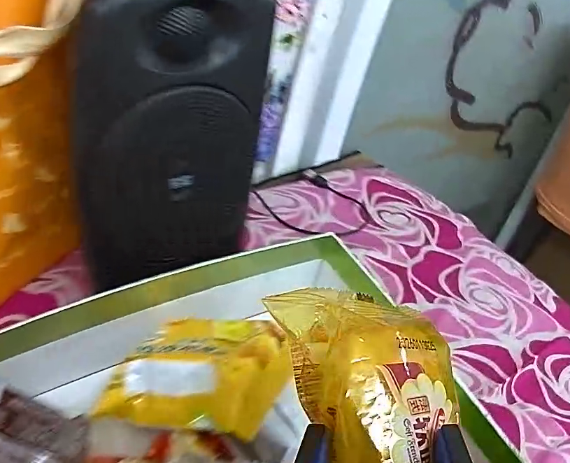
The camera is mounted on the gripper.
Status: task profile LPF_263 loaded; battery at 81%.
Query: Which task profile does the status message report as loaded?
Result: LPF_263
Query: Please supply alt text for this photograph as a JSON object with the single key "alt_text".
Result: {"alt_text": "A yellow wrapped packet at a gripper above an open green-edged box, with a black loudspeaker behind it on a pink floral cloth."}
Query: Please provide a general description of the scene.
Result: An open box with green edges holds several wrapped packets, and a shiny yellow one is at the gripper in the foreground. A black loudspeaker and an orange bag stand behind the box on a surface covered with a pink and white floral cloth. A thin dark cable lies on the cloth near a grey-green panel.
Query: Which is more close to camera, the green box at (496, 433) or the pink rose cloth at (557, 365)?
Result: green box
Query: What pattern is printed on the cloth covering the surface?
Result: Swirling roses
